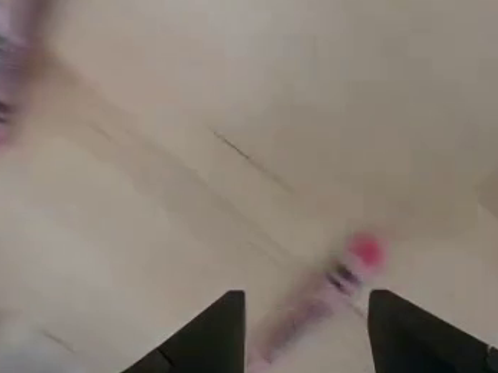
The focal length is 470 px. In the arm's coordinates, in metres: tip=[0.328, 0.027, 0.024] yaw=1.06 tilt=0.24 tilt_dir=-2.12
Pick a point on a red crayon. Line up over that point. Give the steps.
Red crayon: pixel (315, 307)
Spot straight below the gripper: (330, 259)
Offset right in the image ≈ -0.005 m
Offset up in the image ≈ -0.016 m
Image right, in the arm's axes = (cos(yaw), sin(yaw)) = (cos(1.06), sin(1.06)) = (0.489, 0.872)
Image up, in the arm's axes = (-sin(yaw), cos(yaw)) = (-0.872, 0.489)
Move = offset right × image right + offset up × image up = -0.005 × (0.489, 0.872) + (-0.016) × (-0.872, 0.489) = (0.012, -0.012) m
Goal = tip + move = (0.328, 0.027) + (0.012, -0.012) = (0.340, 0.015) m
Distance to move = √(0.012² + (-0.012)²) = 0.017 m
Already lined up (within 0.02 m)? 0.017 < 0.02, so yes
